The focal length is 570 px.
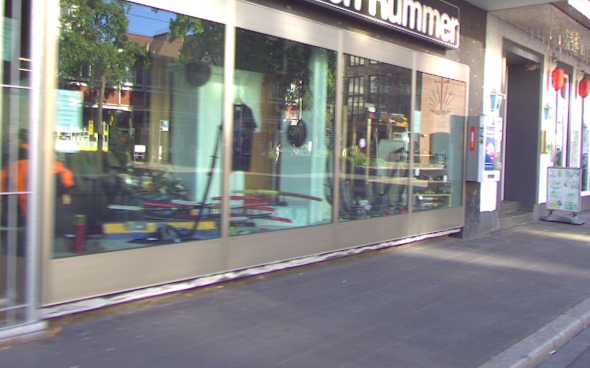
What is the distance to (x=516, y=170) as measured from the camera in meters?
12.5

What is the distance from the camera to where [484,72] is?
9599mm

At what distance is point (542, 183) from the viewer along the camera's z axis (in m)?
12.3

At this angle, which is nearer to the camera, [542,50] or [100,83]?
[100,83]

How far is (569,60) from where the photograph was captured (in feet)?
43.8

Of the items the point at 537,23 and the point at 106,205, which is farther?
the point at 537,23

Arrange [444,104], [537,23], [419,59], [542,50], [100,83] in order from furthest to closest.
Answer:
[542,50] > [537,23] > [444,104] > [100,83] > [419,59]

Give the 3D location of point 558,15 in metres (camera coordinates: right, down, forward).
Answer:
(4.53, -2.82, 10.14)

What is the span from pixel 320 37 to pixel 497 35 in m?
5.20

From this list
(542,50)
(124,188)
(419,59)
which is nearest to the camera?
(124,188)

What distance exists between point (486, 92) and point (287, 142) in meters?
4.59

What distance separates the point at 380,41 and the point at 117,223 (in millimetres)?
3990

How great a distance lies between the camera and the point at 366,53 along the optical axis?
695cm

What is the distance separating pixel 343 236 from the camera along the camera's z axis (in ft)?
21.9

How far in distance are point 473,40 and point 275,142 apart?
4.24 metres

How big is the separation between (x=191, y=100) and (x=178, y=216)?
4.73ft

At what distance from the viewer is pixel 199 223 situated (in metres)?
5.55

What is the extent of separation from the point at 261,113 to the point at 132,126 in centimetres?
154

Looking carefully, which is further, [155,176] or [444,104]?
[444,104]

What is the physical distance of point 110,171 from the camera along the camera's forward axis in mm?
5966

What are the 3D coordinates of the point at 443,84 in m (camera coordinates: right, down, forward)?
(2.45, -1.60, 9.63)

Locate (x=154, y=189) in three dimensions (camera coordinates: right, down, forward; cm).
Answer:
(-149, 6, 591)

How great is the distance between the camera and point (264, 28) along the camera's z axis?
18.0 feet
